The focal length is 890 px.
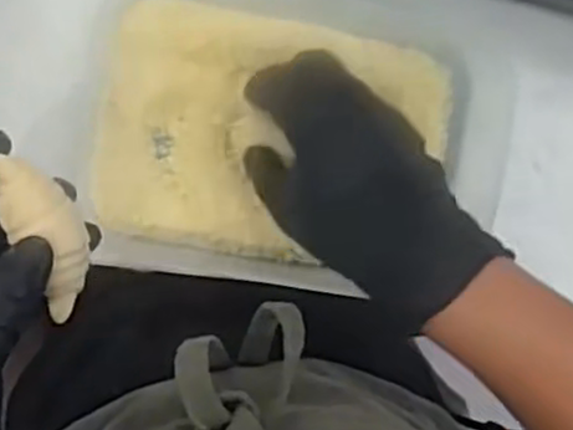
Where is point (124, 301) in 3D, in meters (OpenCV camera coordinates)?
(-0.092, 0.049, 0.500)

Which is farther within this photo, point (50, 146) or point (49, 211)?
point (50, 146)

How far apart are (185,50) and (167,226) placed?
0.325ft

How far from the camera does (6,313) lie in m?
0.323

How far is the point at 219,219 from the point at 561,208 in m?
0.214

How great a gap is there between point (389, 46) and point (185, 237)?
0.160m

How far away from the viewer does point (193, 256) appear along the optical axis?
1.640ft

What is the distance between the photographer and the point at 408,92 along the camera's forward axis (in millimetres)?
522

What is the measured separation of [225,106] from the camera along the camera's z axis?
50.3 centimetres

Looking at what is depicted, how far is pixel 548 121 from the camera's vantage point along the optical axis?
1.792 ft

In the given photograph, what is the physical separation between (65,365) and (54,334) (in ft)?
0.063

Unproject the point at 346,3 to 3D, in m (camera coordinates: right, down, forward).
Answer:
(0.034, -0.121, 0.518)

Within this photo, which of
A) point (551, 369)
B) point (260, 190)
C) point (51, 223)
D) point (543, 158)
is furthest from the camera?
point (543, 158)

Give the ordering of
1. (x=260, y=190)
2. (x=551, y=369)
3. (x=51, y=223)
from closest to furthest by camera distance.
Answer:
(x=51, y=223) → (x=551, y=369) → (x=260, y=190)

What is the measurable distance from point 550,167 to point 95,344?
29.4 centimetres

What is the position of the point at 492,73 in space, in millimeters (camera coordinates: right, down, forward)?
(118, -81, 524)

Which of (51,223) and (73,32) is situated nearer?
(51,223)

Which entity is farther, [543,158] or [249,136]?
[543,158]

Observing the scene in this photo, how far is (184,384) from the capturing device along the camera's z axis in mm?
381

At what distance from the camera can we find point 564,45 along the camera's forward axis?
53.5 centimetres

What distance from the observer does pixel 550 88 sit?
0.539 meters

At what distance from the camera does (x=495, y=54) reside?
52.3 centimetres

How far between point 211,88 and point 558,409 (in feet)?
0.817
